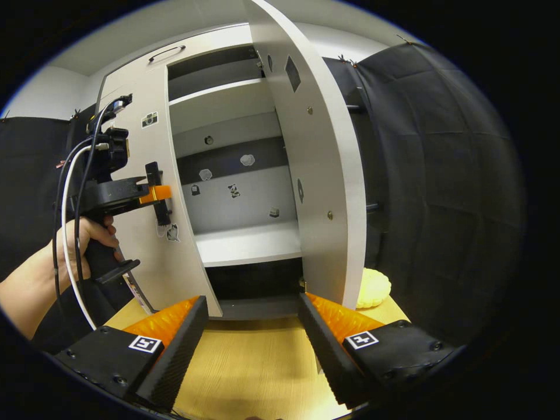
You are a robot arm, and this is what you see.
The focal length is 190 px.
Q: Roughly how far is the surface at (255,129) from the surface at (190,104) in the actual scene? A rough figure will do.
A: About 9 inches.
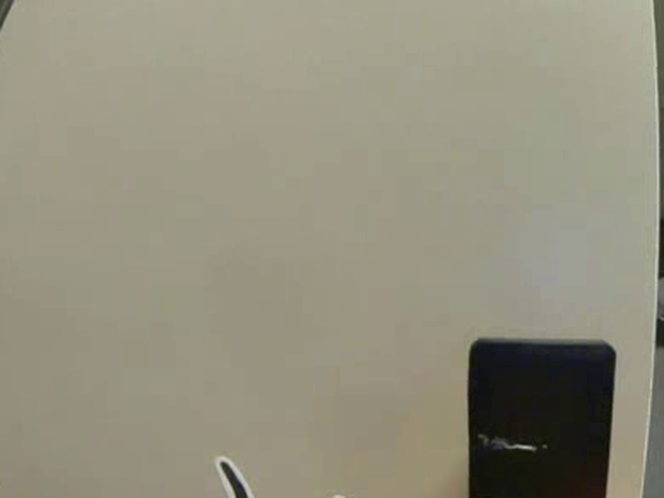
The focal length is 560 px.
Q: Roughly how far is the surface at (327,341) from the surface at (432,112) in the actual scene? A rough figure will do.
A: About 3 inches.
